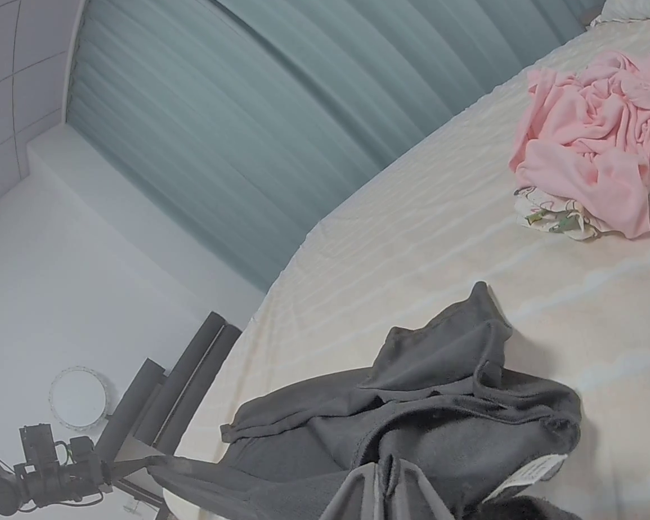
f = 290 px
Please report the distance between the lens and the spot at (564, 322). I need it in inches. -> Maybe 6.7 in.
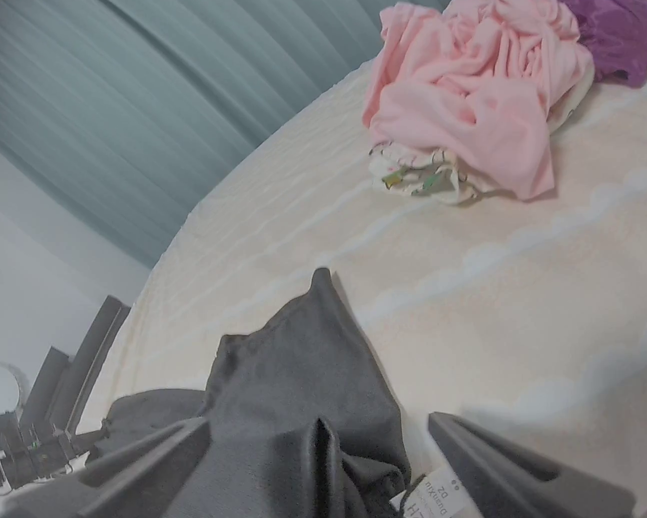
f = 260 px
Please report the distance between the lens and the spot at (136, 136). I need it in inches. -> Maybe 55.0 in.
